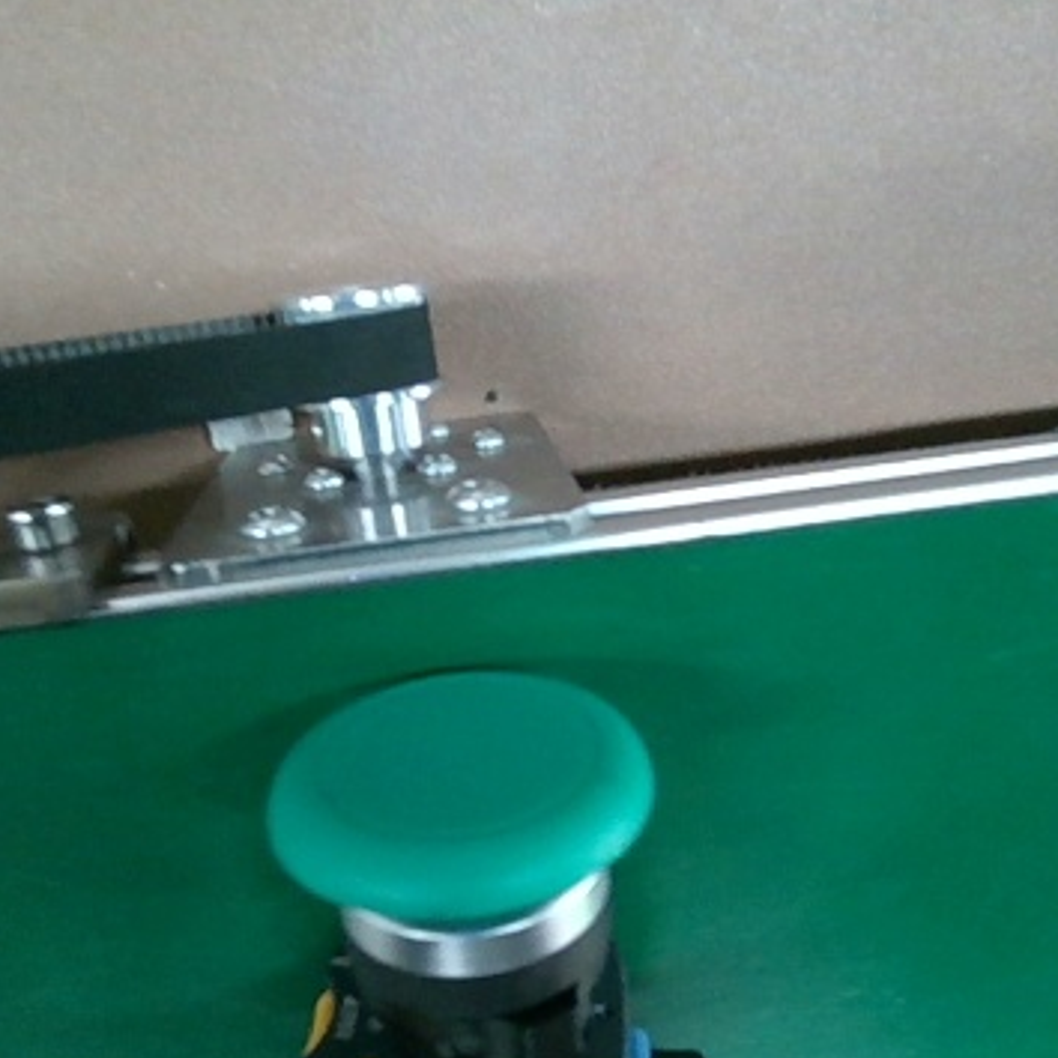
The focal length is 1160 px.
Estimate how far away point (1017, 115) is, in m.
0.189
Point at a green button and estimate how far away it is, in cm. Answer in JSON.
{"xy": [455, 799], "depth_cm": 11.5}
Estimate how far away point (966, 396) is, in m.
0.207
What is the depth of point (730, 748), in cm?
14.4
